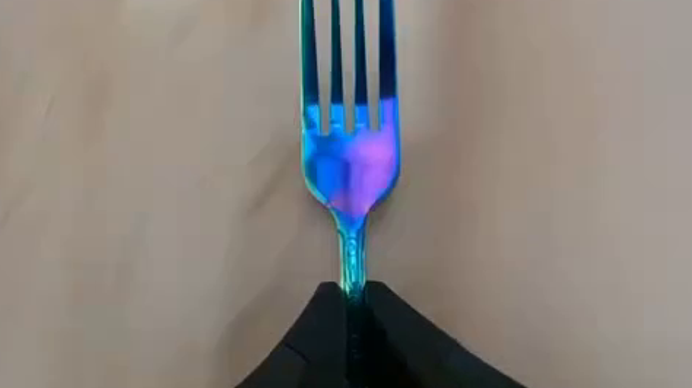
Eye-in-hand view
What's the depth to point (609, 378)? Roughly is fine. Tell me briefly. -> That's 4 inches.
What's the depth to point (250, 253)? Roughly is fine. Tell me briefly. -> That's 5 inches.
What's the depth to point (326, 344)? Roughly is fine. Tell me briefly. -> That's 3 inches.
What's the depth to point (527, 346)? Roughly is fine. Tell me briefly. -> That's 4 inches.
What's the depth to point (31, 184)? Roughly is fine. Tell me briefly. -> That's 5 inches.
What's the depth to point (102, 213)? Roughly is fine. Tell me briefly. -> That's 5 inches.
what is distance of point (608, 365) to the camera
Roughly is fine. Tell me briefly. -> I'd estimate 4 inches.
